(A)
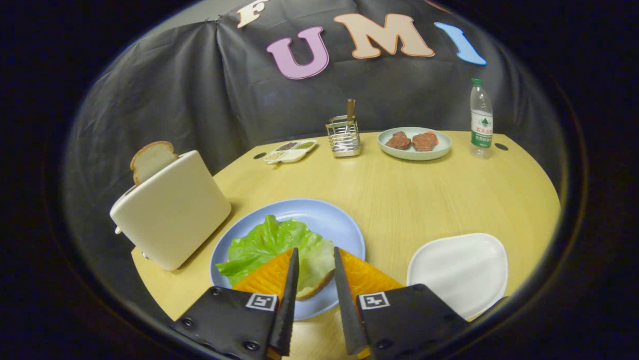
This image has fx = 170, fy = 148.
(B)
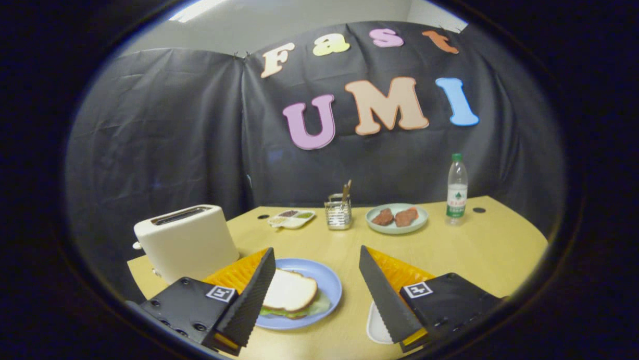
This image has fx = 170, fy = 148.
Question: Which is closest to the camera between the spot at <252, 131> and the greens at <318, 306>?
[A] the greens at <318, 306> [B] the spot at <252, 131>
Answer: [A] the greens at <318, 306>

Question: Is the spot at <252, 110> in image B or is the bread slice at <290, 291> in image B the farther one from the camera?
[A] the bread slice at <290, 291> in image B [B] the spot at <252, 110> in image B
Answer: [B] the spot at <252, 110> in image B

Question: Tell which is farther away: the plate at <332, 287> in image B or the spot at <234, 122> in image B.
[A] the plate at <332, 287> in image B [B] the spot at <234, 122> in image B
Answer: [B] the spot at <234, 122> in image B

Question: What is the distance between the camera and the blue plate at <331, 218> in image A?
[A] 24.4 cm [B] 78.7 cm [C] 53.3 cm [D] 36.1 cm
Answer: [A] 24.4 cm

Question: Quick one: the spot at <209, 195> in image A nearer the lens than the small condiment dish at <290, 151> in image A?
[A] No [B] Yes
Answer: [B] Yes

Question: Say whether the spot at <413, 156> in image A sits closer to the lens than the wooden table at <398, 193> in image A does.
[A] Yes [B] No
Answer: [B] No

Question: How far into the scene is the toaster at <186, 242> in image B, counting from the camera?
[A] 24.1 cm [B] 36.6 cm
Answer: [A] 24.1 cm

